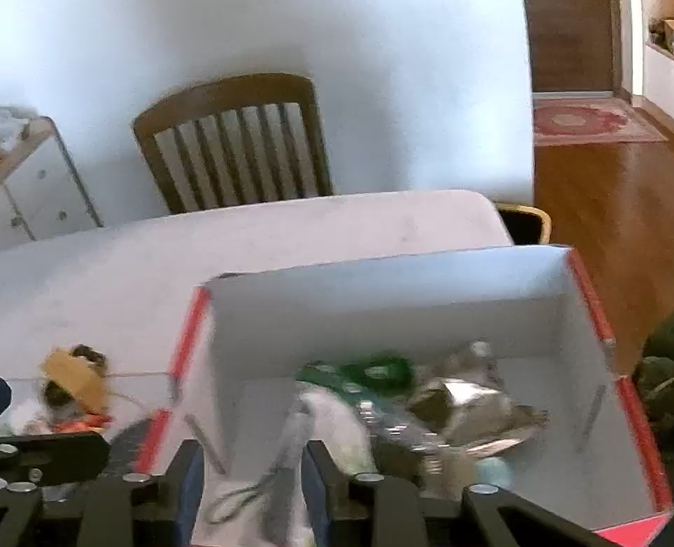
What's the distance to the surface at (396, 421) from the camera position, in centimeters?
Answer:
About 33.1 cm
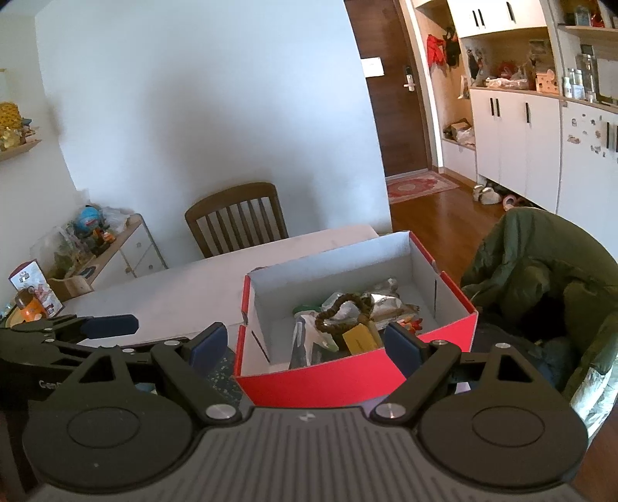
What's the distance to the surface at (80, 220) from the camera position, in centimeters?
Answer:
About 109.7 cm
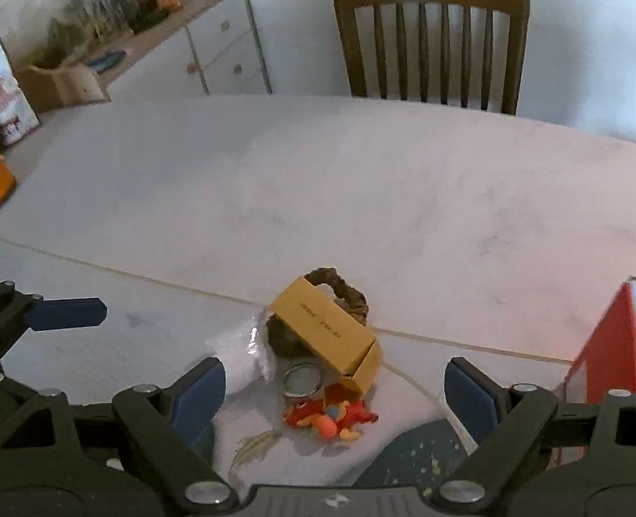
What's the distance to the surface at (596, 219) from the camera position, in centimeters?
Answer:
About 31.5 cm
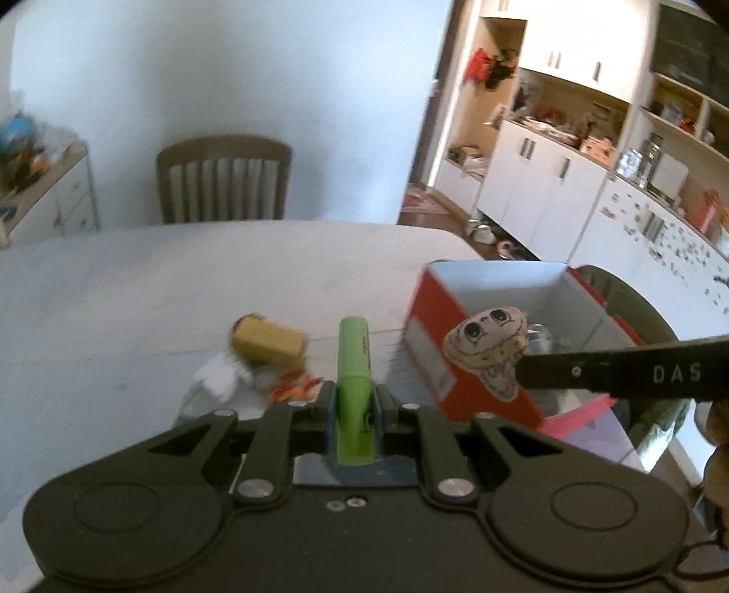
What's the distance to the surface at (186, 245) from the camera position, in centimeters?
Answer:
About 45.6 cm
